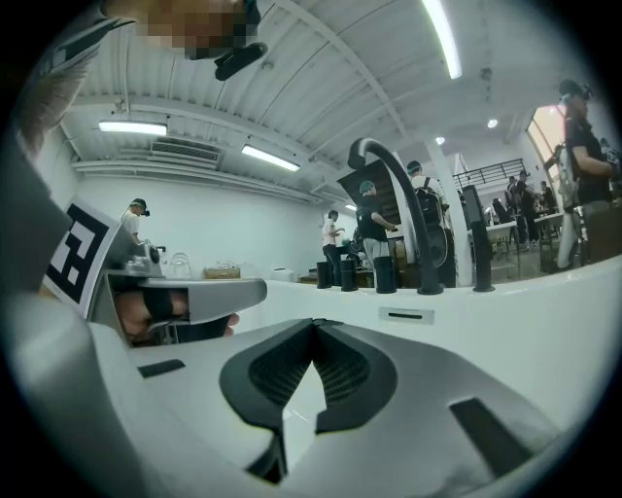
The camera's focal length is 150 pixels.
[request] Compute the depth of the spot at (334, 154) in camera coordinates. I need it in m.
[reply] 2.919
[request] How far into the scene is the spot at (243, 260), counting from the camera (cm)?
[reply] 313.8
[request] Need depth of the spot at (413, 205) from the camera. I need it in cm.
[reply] 27.0
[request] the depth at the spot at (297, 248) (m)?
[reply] 4.220
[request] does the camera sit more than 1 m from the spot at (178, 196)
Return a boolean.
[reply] true
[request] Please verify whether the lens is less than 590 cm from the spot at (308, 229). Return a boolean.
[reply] true
